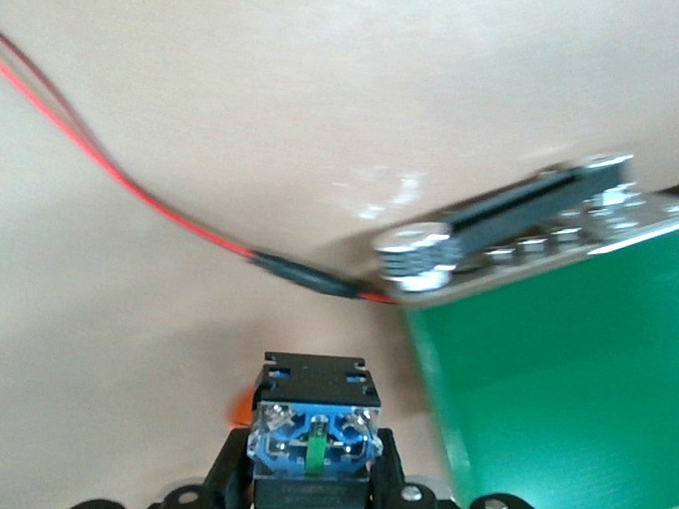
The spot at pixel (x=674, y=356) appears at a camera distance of 21.0 centimetres.
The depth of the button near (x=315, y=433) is 12.6 centimetres.
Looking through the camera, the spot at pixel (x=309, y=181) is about 24.1 centimetres away.
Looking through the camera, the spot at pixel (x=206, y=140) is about 23.0 centimetres away.
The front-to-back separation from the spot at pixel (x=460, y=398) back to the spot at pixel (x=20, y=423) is 5.0 centimetres.
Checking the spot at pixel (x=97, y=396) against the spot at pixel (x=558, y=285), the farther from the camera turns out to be the spot at pixel (x=97, y=396).
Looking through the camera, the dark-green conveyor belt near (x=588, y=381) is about 20.9 centimetres away.
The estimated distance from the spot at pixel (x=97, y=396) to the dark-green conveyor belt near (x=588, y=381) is 24.7 centimetres.
